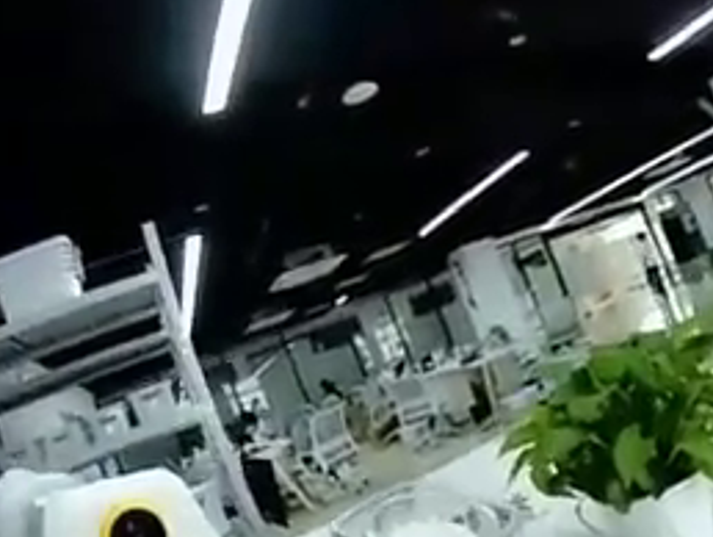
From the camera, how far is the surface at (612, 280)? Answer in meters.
5.41 metres
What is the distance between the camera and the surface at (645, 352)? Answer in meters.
0.62 metres
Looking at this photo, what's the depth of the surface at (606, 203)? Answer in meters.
5.62 metres
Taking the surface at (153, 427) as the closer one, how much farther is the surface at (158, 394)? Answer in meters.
1.26 metres
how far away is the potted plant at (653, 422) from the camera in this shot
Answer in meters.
0.60 metres
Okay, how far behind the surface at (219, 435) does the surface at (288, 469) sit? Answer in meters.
3.29 metres
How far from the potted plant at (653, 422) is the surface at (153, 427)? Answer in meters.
1.92 metres
